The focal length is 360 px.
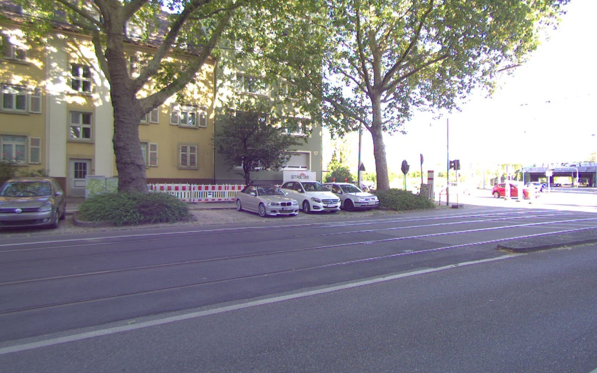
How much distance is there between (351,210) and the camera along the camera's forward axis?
1841 centimetres

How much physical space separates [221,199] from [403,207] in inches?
420

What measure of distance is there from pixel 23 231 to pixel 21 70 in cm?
1589

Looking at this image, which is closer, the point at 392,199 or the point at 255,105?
the point at 392,199

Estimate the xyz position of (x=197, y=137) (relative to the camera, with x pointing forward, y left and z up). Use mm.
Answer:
(27483, 7603, 3518)

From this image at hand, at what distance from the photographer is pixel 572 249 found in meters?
7.73

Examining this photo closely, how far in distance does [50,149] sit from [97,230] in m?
15.3

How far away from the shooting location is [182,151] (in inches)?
1060

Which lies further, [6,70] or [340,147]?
[340,147]

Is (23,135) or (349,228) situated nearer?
(349,228)

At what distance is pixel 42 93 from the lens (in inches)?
881

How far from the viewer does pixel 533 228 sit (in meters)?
10.9

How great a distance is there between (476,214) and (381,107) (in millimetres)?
13009

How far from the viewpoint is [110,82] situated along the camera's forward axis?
14.0m

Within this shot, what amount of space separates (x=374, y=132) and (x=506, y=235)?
45.4ft

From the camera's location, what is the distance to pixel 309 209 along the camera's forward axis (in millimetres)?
17974

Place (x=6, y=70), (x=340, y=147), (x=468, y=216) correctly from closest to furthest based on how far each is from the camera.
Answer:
(x=468, y=216) < (x=6, y=70) < (x=340, y=147)

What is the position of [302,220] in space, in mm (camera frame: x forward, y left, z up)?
(13291, -145, -1173)

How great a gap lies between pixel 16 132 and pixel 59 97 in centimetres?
304

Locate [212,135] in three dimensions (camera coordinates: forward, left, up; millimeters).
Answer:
(27999, 6622, 3787)

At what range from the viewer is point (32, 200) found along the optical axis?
36.9 feet

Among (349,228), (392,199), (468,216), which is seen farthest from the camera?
(392,199)

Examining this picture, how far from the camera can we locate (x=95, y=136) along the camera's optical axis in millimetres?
23786
